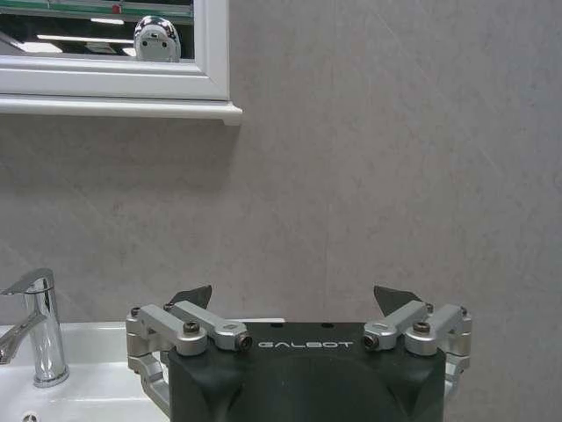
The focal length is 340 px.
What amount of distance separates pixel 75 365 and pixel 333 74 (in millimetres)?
696

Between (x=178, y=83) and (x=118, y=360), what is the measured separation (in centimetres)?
49.6

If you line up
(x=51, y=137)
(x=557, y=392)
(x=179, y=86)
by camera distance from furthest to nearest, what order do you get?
1. (x=557, y=392)
2. (x=51, y=137)
3. (x=179, y=86)

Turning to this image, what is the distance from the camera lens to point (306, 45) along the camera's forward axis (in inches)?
23.44

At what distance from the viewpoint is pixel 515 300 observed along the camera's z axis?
2.337 ft

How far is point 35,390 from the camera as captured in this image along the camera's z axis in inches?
21.57

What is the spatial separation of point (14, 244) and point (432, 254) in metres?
0.778

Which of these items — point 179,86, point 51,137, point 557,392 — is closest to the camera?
point 179,86

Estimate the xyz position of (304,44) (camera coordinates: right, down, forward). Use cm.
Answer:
(5.0, -29.5, 59.5)

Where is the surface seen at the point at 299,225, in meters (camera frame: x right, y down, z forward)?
(0.044, 0.024, 0.642)

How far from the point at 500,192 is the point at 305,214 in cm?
39.6

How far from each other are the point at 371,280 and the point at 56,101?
60.7 cm

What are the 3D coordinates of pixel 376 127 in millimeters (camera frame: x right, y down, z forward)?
(186, -158, 629)

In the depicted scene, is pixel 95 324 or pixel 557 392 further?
pixel 557 392

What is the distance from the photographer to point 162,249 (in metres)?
0.622

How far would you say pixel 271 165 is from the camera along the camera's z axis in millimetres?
621

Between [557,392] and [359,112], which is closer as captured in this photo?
[359,112]

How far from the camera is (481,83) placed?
0.636 m

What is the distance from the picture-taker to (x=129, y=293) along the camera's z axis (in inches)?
24.72

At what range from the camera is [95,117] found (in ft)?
1.894

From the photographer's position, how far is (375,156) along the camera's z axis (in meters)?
0.638

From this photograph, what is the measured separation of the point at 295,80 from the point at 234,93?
0.365 ft
